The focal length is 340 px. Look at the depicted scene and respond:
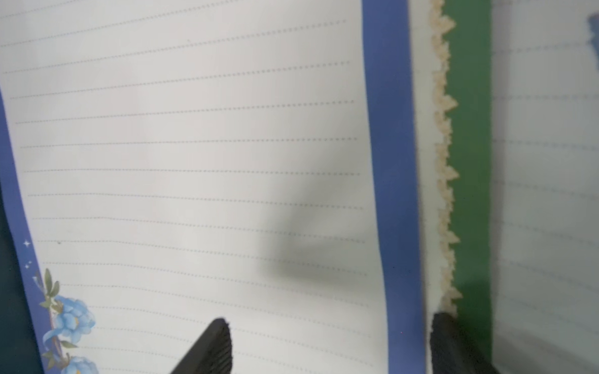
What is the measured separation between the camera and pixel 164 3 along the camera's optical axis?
99 mm

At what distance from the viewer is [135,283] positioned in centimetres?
14.7

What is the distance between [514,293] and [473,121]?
1.51 inches

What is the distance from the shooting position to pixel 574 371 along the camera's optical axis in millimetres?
77

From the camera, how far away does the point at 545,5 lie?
57 mm

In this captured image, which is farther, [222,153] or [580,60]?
[222,153]

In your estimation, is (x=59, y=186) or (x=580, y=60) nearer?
(x=580, y=60)

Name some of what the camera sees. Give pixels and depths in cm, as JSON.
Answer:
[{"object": "top stationery paper", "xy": [181, 80], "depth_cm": 10.5}]

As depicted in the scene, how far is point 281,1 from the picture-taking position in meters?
0.082

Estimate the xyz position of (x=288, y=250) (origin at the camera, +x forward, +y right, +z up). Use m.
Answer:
(0.108, -0.003, -0.017)

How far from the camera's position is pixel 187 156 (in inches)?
4.49

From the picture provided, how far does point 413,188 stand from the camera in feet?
0.267

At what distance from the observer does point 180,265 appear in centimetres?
13.3

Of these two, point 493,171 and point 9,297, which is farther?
point 9,297

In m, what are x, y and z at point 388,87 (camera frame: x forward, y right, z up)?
(0.076, 0.021, 0.022)

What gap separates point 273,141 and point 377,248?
0.040 meters

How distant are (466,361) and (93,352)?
6.25 inches

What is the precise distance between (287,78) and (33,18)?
0.339ft
